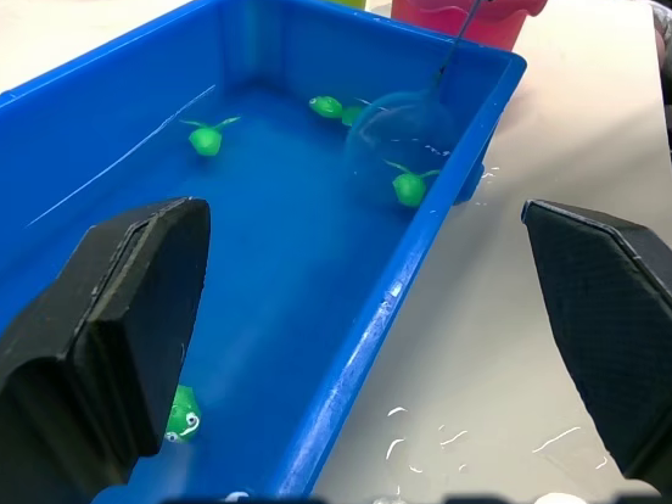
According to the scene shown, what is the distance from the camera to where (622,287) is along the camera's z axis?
6.7cm

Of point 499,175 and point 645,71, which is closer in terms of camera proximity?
point 499,175

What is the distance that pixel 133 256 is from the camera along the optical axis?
64 millimetres

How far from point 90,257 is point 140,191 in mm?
223

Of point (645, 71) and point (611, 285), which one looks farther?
point (645, 71)

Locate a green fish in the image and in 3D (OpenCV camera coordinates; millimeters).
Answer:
(409, 186), at (41, -36, 266)

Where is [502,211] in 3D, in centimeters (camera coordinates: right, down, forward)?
(10.0, -2.5, 28.6)

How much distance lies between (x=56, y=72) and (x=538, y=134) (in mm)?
312

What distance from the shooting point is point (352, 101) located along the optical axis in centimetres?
30.1

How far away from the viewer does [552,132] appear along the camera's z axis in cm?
35.8

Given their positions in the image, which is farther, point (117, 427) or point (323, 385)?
point (323, 385)

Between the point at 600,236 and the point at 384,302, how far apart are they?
6.1cm

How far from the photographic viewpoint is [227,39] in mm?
299

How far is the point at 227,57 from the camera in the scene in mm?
304

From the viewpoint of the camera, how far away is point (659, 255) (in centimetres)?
6.7

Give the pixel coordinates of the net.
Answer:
(406, 130)

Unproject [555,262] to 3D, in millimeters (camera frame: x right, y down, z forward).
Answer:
(40, 2, 86)

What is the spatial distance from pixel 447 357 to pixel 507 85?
0.424ft

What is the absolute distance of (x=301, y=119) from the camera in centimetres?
31.4
